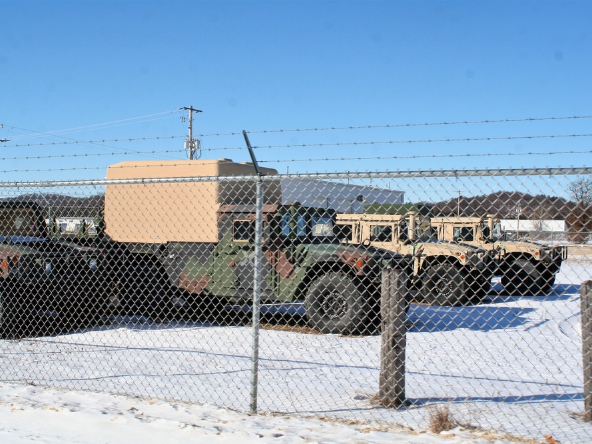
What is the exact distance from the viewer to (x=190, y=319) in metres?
9.40

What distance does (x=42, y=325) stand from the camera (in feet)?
27.2

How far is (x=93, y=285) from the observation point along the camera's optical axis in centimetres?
806

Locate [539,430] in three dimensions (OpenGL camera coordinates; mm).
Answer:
(1650, -1411, -4068)

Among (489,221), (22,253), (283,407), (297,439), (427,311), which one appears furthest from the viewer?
(489,221)

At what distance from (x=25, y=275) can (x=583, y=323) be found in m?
6.28

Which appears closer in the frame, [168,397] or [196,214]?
[168,397]

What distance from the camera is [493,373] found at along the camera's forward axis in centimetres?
597

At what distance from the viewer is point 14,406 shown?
15.0 ft

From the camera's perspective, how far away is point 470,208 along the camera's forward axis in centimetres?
437

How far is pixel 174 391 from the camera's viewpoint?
516 cm

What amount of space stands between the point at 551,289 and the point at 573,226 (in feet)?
38.0

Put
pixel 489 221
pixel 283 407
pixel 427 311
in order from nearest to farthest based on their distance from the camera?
1. pixel 283 407
2. pixel 427 311
3. pixel 489 221

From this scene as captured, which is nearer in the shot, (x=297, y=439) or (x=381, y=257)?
(x=297, y=439)

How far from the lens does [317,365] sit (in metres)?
6.33

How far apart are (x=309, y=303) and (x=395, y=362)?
3608mm

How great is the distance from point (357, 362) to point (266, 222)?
9.09ft

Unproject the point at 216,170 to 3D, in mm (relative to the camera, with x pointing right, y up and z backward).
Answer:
(-1420, 931, -10868)

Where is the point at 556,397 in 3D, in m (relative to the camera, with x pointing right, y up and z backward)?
(2.13, -1.44, -4.92)

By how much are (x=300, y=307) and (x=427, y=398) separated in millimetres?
5929

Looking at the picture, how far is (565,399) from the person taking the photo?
487 centimetres

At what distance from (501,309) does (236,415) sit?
8.06 m

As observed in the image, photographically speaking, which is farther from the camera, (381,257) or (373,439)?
(381,257)
